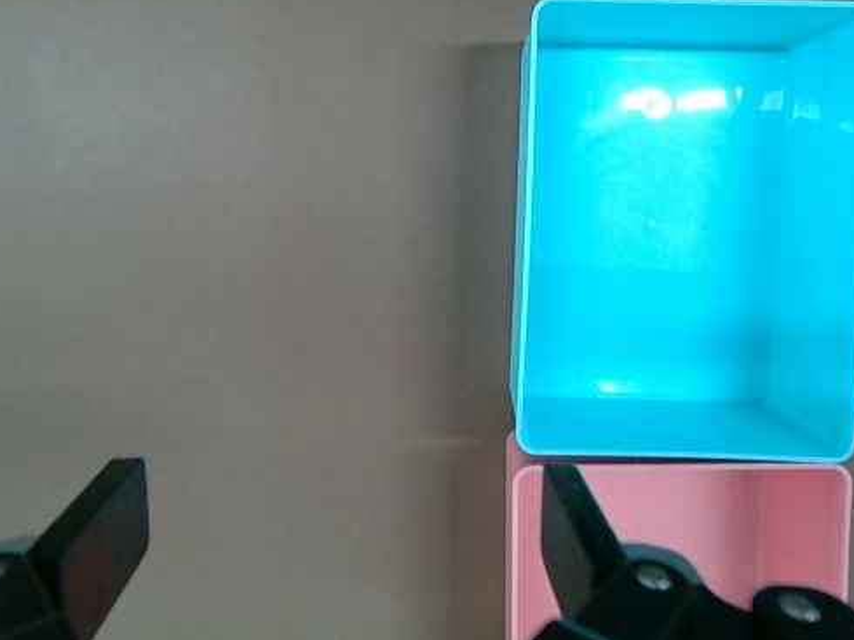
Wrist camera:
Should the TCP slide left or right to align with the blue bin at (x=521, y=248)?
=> right
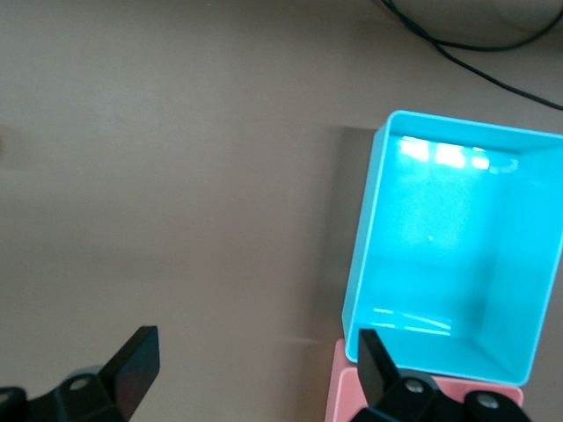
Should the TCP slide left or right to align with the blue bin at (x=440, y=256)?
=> right
